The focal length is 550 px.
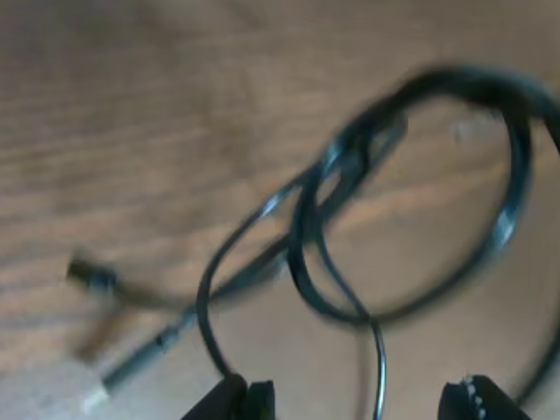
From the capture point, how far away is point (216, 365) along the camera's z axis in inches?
10.76

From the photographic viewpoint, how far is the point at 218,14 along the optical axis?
0.299m

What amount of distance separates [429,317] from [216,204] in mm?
145

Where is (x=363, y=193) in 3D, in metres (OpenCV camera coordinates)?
(0.049, -0.010, 0.317)

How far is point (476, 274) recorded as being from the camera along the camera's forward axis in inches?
13.45

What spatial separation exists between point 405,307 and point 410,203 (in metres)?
0.063

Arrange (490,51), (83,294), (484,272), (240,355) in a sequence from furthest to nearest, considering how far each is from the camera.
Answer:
1. (490,51)
2. (484,272)
3. (240,355)
4. (83,294)

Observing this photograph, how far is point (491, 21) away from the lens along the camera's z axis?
0.378m

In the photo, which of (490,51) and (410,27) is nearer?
(410,27)

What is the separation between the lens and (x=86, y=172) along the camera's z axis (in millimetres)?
264

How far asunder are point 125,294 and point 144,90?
0.323 feet

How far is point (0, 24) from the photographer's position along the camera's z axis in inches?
10.23

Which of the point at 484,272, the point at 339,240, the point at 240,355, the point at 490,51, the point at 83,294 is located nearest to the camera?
the point at 83,294

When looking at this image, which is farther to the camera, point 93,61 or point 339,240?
point 339,240

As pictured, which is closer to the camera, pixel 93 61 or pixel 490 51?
pixel 93 61

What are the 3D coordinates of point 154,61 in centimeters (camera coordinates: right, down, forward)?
(-6.1, -7.4, 28.3)

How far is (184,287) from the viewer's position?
273 mm

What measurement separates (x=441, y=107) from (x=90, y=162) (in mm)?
214

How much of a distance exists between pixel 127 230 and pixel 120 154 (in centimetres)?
3.6

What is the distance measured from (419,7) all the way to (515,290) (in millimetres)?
201

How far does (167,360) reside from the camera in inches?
10.46

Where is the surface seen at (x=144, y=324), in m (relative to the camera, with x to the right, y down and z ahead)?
(-0.061, 0.053, 0.264)

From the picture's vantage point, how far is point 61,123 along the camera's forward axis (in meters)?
0.263
